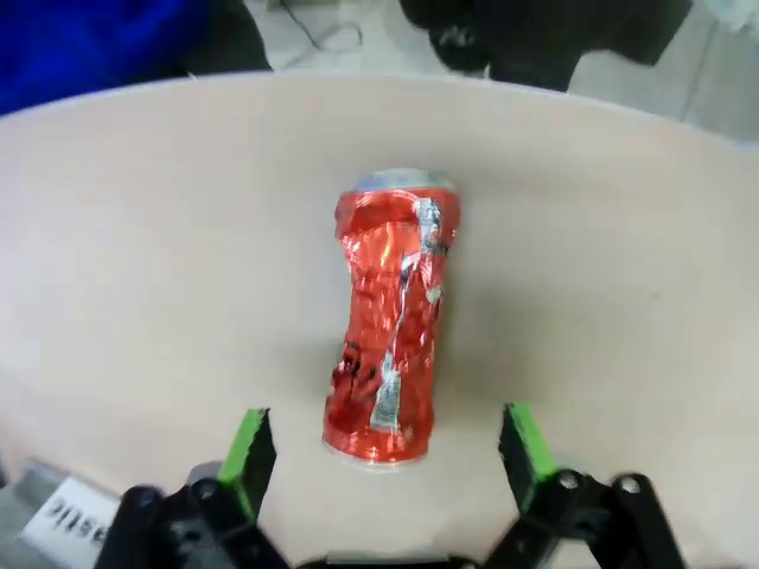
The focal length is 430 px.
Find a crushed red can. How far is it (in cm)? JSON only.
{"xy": [390, 328], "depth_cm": 18.0}
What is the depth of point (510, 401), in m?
0.213
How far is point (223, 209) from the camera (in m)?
0.230
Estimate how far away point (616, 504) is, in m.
0.083
